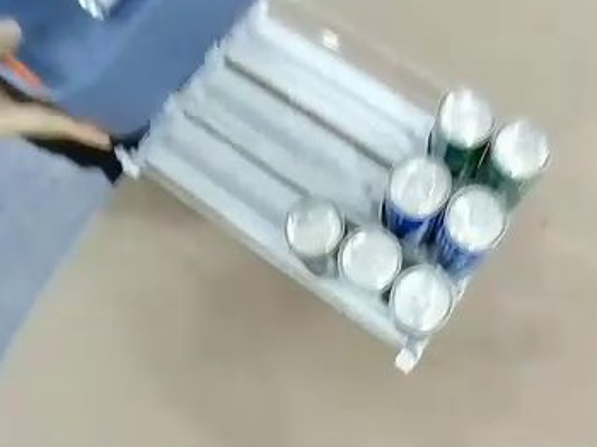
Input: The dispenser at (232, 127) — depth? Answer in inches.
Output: ~26.2 in
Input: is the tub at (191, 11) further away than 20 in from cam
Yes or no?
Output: no
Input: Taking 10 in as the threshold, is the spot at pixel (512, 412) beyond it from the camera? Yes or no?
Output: yes
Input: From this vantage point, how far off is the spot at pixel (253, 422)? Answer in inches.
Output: ~23.6 in
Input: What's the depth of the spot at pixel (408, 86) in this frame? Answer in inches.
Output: ~25.8 in
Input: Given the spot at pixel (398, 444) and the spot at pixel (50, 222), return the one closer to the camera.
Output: the spot at pixel (398, 444)
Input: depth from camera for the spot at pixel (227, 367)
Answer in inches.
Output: ~24.2 in
